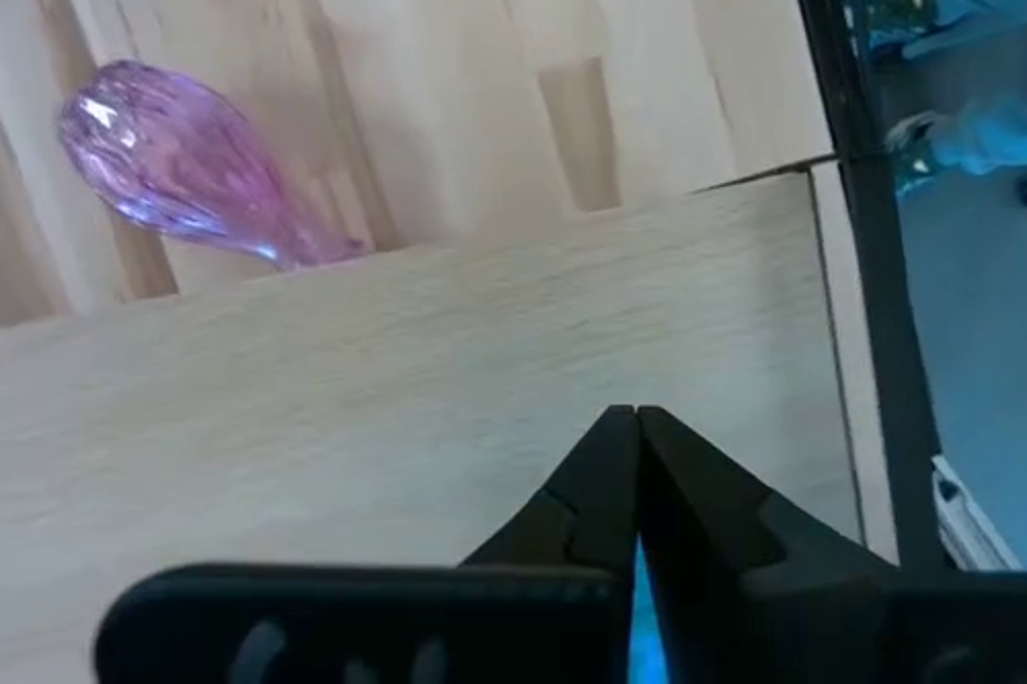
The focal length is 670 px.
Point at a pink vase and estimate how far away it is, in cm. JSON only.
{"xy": [159, 140], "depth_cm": 24.1}
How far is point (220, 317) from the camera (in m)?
0.162
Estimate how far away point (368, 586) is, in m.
0.034
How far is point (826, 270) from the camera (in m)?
0.181
